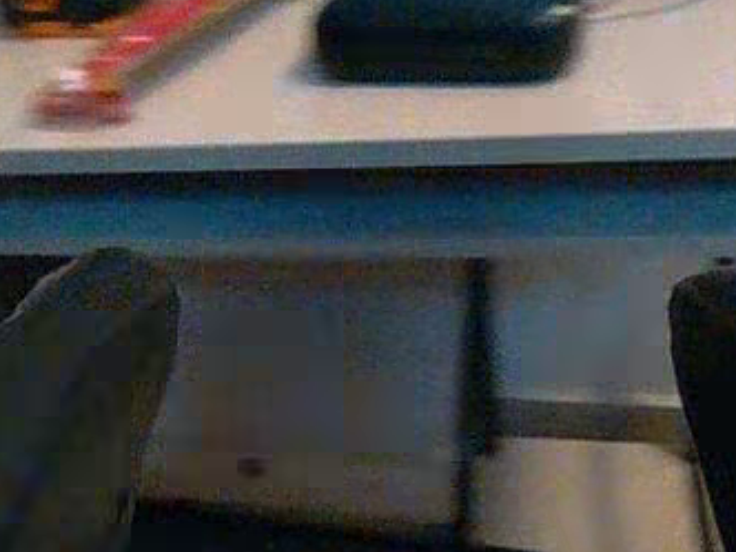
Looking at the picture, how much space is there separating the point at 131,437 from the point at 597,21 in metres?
0.40

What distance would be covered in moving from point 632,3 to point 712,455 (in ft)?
1.30

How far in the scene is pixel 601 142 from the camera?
1.171ft

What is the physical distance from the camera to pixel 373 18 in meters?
0.39

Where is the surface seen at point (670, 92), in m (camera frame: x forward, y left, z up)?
(0.373, -0.126, 0.077)

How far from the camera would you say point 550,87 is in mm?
384

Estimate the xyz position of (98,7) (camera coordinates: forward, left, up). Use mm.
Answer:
(486, 149, 148)

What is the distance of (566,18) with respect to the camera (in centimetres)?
38.2

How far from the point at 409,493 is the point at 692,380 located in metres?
0.84

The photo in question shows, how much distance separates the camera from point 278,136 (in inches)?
14.82

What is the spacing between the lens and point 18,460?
0.212ft

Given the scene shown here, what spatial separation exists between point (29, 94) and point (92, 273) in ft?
1.24

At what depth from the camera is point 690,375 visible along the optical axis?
0.10m

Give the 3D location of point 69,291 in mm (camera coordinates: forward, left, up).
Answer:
(86, 28, -1)

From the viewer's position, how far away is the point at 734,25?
0.42 meters

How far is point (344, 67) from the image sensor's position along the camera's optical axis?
0.41m
